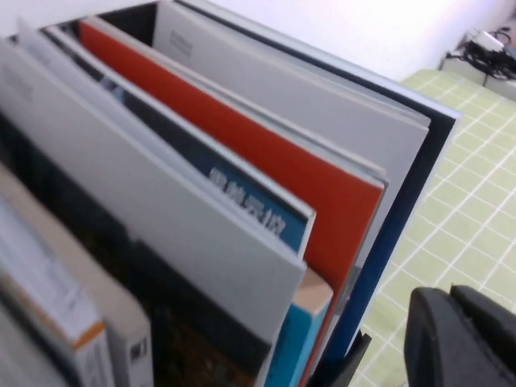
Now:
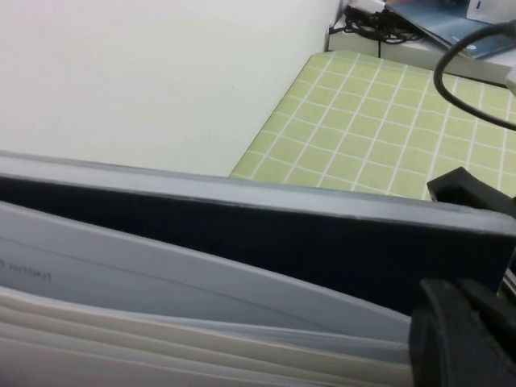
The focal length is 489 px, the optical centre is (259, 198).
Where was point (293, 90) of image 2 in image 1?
hidden
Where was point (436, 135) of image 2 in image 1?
[508, 157]
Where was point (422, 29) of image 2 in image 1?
out of view
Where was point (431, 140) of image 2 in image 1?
[502, 160]
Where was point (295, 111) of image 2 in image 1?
hidden
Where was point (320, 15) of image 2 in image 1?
[436, 35]
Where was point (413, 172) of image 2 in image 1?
[474, 178]
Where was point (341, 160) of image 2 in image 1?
hidden
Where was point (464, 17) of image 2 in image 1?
out of view
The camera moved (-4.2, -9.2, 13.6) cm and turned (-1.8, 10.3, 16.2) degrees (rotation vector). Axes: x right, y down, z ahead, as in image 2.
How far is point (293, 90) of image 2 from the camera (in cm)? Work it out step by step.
Same point in image 1: hidden, so can't triangulate
Depth ~ 82.1 cm
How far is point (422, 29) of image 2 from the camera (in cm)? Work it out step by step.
Same point in image 1: out of view, so can't triangulate
Depth ~ 99.0 cm
